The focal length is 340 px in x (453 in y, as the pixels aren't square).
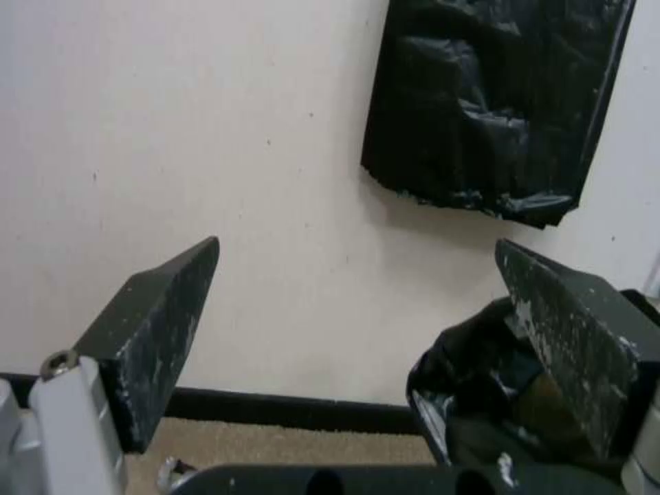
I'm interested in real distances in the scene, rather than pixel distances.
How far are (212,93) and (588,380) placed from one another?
51.2cm

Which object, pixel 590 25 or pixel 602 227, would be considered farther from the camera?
pixel 602 227

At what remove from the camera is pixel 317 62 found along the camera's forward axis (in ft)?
1.60

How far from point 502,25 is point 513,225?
262 millimetres

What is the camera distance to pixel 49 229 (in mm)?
546

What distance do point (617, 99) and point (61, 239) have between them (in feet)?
2.97

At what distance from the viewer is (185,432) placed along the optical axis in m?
0.65

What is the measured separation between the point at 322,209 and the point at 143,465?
1.536ft

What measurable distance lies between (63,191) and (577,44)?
759mm

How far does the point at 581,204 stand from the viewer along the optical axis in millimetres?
577

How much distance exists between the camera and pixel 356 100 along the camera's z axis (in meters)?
0.51

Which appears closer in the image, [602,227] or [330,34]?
[330,34]

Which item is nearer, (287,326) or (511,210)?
(511,210)

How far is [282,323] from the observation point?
626mm

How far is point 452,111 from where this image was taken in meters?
0.46

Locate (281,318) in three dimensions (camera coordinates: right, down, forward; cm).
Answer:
(-8.6, 9.6, 62.2)

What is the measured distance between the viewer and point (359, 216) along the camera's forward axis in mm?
565

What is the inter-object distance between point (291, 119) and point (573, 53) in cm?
38.7

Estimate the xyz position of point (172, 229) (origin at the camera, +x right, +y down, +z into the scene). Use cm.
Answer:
(-25.7, -2.4, 55.6)

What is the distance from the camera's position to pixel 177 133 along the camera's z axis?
0.51 m

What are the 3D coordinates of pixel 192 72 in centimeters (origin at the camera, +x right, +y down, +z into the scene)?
(-19.6, -19.0, 48.3)
